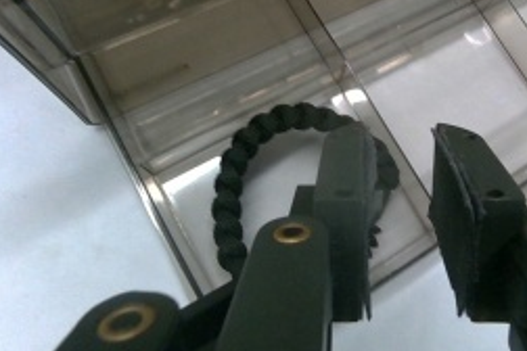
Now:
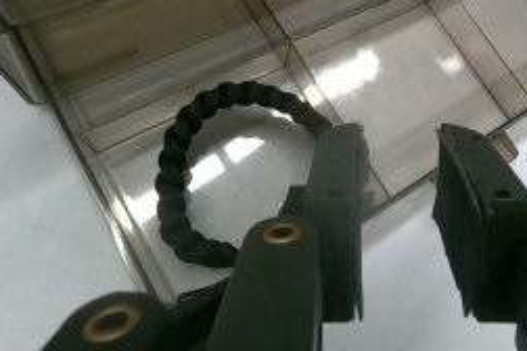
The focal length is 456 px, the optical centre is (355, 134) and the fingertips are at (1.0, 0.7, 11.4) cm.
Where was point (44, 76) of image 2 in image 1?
[101, 96]
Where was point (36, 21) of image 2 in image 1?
[96, 49]
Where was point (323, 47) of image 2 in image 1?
[375, 60]
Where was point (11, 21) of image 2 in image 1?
[74, 52]
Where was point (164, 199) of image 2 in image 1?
[221, 226]
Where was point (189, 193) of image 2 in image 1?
[245, 219]
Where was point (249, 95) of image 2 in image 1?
[306, 120]
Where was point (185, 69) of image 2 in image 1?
[237, 87]
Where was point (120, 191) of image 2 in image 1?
[175, 211]
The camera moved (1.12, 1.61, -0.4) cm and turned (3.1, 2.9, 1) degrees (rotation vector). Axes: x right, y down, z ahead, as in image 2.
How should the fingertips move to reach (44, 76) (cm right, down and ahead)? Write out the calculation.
Match in image 1: (101, 96)
Lens distortion: small
Without the rotation = (101, 96) rotated by (-3.1, -2.9, -1) degrees = (70, 125)
Disparity in y = 125 - 76 = 49 px
Pixels from centre = 125 - 134 = -9 px
Depth = (focal length * move down - pixels from centre * move ahead) / disparity = (456 * 1.61 - (-9) * (-0.4)) / 49 = (734.16 - 3.6) / 49 = 730.56 / 49 = 14.9 cm
Right of the camera = (x - centre x) * depth / focal length = (44 - 355) * 14.9 / 456 = -10.2 cm
Down from the camera = (y - centre y) * depth / focal length = (76 - 134) * 14.9 / 456 = -1.9 cm
From the fingertips = (right, down, depth) - fingertips = (-10.2, -1.9, 14.9) - (1.0, 0.7, 11.4) = (-11.2, -2.6, 3.5) cm
Would the fingertips close on that exact spot? no
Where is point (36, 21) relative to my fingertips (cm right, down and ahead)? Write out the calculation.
Match in image 1: (96, 49)
Lens distortion: small
Without the rotation = (96, 49) rotated by (-3.1, -2.9, -1) degrees = (66, 77)
Disparity in y = 77 - 21 = 56 px
Pixels from centre = 77 - 134 = -57 px
Depth = (focal length * move down - pixels from centre * move ahead) / disparity = (456 * 1.61 - (-57) * (-0.4)) / 56 = (734.16 - 22.8) / 56 = 711.36 / 56 = 12.7 cm
Right of the camera = (x - centre x) * depth / focal length = (36 - 355) * 12.7 / 456 = -8.9 cm
Down from the camera = (y - centre y) * depth / focal length = (21 - 134) * 12.7 / 456 = -3.1 cm
From the fingertips = (right, down, depth) - fingertips = (-8.9, -3.1, 12.7) - (1.0, 0.7, 11.4) = (-9.9, -3.8, 1.3) cm
Would the fingertips close on that exact spot? no
